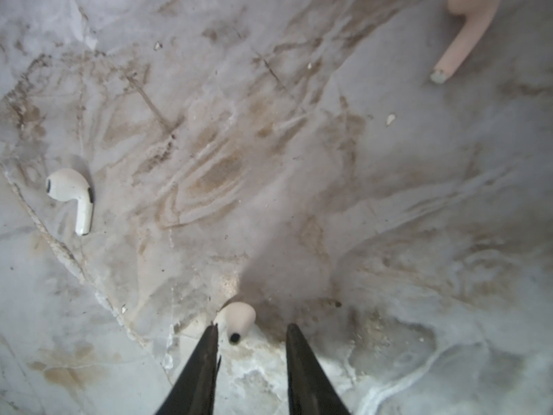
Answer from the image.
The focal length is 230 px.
How far off is the surface at (111, 165) from whoever took this picture?
1: 11cm
2: 5cm
-> 1: 11cm
Give an estimate of the distance between the surface at (491, 76) and the surface at (230, 69).
1: 9cm
2: 2cm
3: 5cm
4: 1cm
-> 1: 9cm
which one is more distant the surface at (81, 229) or the surface at (491, 76)
1: the surface at (491, 76)
2: the surface at (81, 229)
-> 2: the surface at (81, 229)
